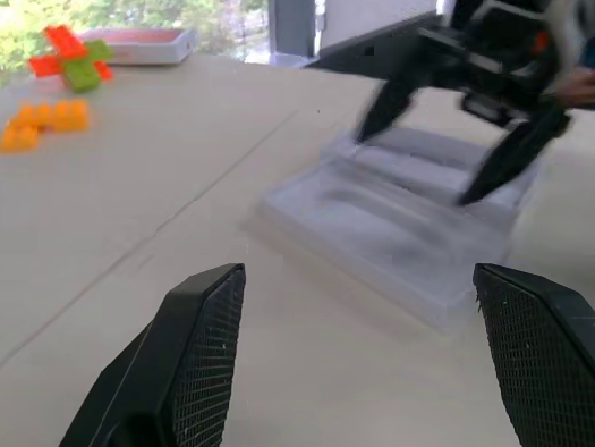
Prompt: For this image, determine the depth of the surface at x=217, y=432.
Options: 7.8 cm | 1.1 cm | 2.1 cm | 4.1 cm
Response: 7.8 cm

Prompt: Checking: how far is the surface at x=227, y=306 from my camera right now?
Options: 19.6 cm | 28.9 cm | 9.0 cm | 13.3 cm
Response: 9.0 cm

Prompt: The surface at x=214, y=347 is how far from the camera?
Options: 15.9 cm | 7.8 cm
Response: 7.8 cm

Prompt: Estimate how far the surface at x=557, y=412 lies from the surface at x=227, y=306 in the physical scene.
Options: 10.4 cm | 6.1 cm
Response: 6.1 cm

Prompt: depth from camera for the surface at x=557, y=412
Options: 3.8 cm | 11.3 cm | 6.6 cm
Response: 6.6 cm

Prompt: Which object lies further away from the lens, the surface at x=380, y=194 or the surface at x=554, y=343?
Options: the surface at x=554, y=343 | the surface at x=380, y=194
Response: the surface at x=380, y=194

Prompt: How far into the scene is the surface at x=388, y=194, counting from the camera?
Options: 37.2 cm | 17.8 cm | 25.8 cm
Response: 37.2 cm

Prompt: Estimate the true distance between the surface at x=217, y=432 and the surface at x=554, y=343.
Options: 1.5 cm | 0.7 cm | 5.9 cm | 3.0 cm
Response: 5.9 cm

